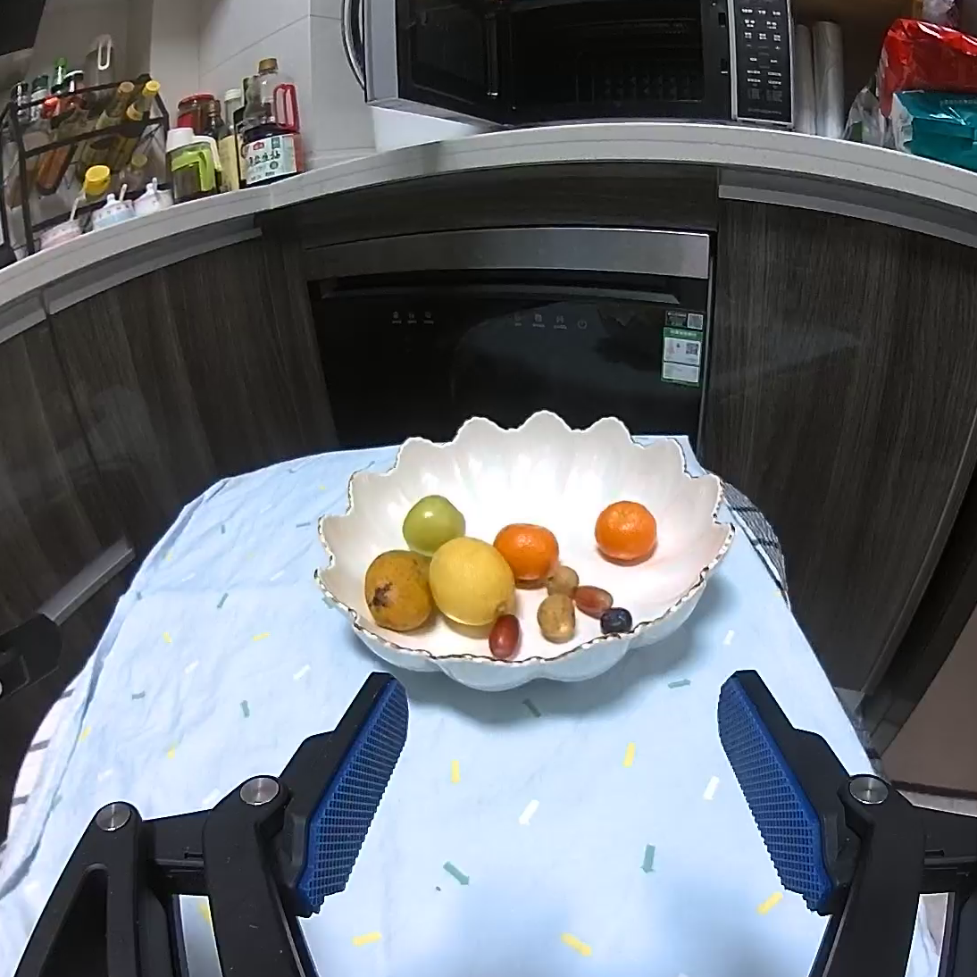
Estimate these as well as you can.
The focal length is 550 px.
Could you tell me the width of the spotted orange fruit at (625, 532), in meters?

Something like 0.045 meters.

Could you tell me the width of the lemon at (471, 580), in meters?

Something like 0.054 meters.

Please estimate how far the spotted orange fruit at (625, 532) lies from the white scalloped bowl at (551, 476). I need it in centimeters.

My estimate is 11.0 centimeters.

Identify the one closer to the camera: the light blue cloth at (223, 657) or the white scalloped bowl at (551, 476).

Looks like the light blue cloth.

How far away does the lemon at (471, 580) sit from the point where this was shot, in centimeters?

I'd estimate 33.6 centimeters.

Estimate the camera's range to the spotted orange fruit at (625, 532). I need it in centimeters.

Estimated at 39.6 centimeters.

